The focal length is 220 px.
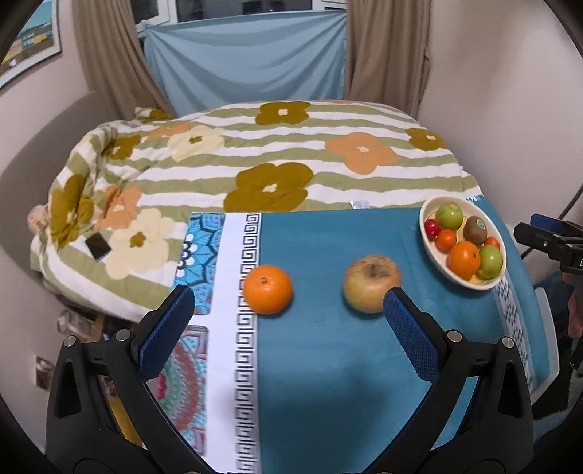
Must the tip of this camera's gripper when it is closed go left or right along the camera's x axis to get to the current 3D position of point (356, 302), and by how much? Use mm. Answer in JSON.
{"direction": "right", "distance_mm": 77}

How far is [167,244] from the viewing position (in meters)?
0.567

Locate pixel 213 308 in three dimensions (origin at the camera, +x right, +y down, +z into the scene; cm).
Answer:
(-10.3, 11.4, 27.4)

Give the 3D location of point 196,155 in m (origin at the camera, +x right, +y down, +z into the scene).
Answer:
(-0.383, -0.278, 0.835)

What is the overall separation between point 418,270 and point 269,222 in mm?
253

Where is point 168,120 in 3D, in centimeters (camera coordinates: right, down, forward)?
(-71.0, -60.0, 107.6)

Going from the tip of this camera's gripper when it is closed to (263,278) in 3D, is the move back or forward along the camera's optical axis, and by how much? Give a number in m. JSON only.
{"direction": "forward", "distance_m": 0.121}

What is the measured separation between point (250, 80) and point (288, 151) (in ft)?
2.741

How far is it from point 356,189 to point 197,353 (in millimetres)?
639

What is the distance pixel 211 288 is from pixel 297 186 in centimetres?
47.3

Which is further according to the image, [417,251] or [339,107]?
[339,107]

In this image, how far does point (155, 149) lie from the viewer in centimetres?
85.1

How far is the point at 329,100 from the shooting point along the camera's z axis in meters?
1.140

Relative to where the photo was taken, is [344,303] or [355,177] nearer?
[344,303]

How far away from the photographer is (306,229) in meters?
0.362

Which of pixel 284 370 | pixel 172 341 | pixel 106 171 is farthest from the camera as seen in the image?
pixel 106 171

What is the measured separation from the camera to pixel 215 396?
0.198 meters

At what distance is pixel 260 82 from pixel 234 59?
0.812 ft

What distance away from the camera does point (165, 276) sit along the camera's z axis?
500mm

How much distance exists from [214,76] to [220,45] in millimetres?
232

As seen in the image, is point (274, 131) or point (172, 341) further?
point (274, 131)

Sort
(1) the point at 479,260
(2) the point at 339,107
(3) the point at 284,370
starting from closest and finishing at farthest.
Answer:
(3) the point at 284,370 → (1) the point at 479,260 → (2) the point at 339,107

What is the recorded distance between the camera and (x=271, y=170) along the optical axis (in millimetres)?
749

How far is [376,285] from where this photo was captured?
0.229m

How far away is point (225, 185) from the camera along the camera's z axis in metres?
0.730

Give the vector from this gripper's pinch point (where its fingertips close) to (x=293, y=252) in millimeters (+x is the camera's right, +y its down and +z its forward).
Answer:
(6, 9, 201)

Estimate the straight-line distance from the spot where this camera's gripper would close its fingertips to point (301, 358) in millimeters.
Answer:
163
